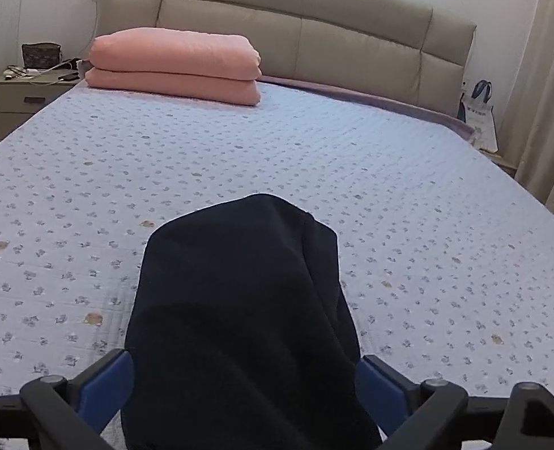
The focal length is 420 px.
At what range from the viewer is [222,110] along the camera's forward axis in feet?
4.368

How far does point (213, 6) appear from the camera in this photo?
5.747 feet

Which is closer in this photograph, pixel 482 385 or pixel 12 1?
pixel 482 385

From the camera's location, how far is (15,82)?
5.313 ft

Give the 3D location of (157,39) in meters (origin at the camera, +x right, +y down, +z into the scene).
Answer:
(-0.414, -0.673, 1.357)

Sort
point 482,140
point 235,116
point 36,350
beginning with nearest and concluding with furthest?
point 36,350
point 235,116
point 482,140

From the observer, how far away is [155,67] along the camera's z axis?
1.317 m

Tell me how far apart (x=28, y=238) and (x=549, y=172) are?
2.289 metres

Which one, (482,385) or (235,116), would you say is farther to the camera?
(235,116)

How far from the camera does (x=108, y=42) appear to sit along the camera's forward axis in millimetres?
1278

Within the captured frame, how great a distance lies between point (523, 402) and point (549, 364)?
67.1 centimetres

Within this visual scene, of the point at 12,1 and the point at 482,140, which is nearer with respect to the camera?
the point at 12,1

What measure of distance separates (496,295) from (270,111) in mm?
986

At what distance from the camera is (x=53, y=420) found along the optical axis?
7.2 centimetres

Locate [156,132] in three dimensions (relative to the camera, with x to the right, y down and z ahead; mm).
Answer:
(-309, -246, 1045)

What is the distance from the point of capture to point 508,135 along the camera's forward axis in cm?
226.2

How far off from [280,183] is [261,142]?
9.99 inches

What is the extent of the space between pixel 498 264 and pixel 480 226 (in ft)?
0.600

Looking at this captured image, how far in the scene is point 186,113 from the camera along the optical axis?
1234mm

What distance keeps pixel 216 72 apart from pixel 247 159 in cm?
52.1

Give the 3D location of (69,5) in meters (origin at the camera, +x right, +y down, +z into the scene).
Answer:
(-1.059, -1.189, 1.807)

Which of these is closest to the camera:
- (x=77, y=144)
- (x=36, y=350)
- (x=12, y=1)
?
(x=36, y=350)

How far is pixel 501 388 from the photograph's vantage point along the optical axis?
51.2 cm
